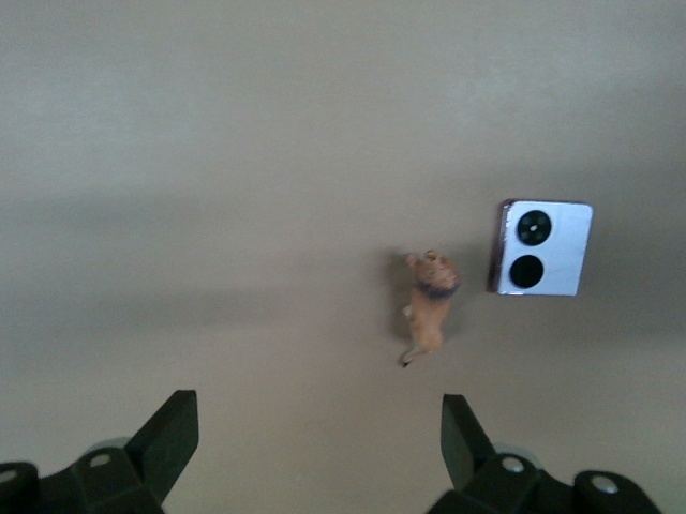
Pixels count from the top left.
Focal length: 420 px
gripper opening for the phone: 8 cm
